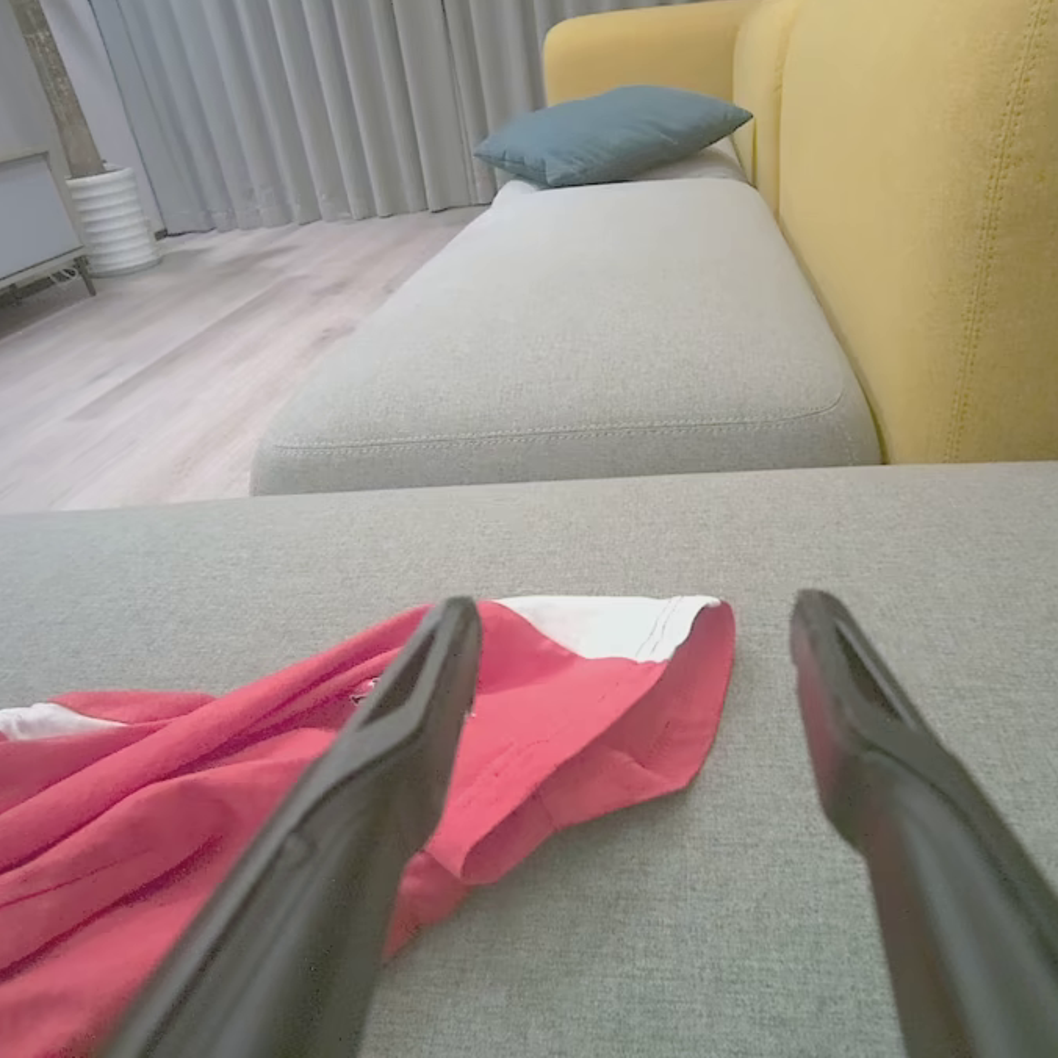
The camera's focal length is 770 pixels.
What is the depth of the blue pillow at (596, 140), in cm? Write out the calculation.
Real span ≈ 52.1 cm
Edge pixels: (497, 167), (730, 104)
Span in the image = √((730 − 497)² + (167 − 104)²) = 241 px
Distance = focal length × real span ÷ span in the image = 770 × 52.1 ÷ 241 = 166.5 cm
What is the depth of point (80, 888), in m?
0.213
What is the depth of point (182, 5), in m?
3.176
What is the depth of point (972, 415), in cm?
55.9
